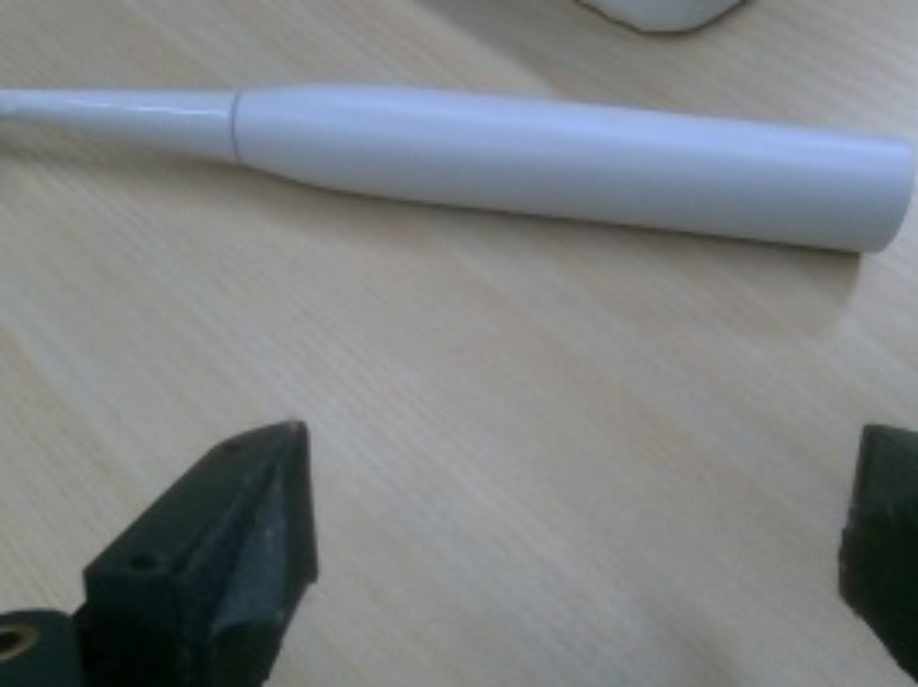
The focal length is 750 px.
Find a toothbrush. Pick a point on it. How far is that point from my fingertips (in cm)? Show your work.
Where the fingertips would meet: at (568, 457), depth: about 11.2 cm
Toothbrush: at (685, 174), depth: about 16.5 cm
Forward = object depth - fingertip depth = 16.5 - 11.2 = 5.3 cm
Right of the fingertips: about 3.0 cm
Down from the fingertips: about -5.9 cm
Total distance = sqrt(forward^2 + right^2 + down^2) = sqrt(5.3^2 + 3.0^2 + (-5.9)^2) = 8.5 cm
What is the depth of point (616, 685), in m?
0.129
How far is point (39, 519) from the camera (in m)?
0.137
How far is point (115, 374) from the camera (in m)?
0.153
